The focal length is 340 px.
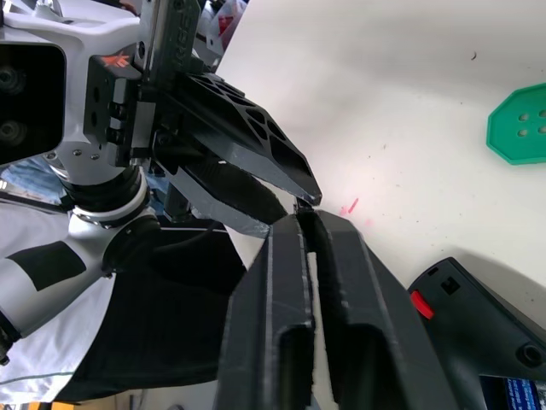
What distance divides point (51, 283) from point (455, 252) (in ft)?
1.090

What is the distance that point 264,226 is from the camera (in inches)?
4.56

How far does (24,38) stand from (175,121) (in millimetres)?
56

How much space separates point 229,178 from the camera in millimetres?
135

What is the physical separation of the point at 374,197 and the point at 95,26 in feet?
0.681

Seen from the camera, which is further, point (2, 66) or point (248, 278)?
point (2, 66)

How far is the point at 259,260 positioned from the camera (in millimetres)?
72

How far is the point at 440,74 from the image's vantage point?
0.797ft

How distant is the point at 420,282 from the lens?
190 millimetres

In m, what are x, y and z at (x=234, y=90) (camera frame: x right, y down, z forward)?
(-0.017, -0.047, 0.141)

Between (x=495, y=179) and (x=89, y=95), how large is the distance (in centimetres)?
21.6

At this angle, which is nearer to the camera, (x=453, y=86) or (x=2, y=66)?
(x=2, y=66)

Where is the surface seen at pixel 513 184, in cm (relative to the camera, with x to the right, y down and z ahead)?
(13.6, -1.0, 18.8)

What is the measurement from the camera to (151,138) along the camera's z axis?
0.133 m

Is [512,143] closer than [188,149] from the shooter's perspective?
No

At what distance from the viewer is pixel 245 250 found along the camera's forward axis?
37.3cm

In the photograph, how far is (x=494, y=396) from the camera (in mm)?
145

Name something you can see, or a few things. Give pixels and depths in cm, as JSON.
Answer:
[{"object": "green scalloped disc", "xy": [520, 124], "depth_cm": 18.4}]
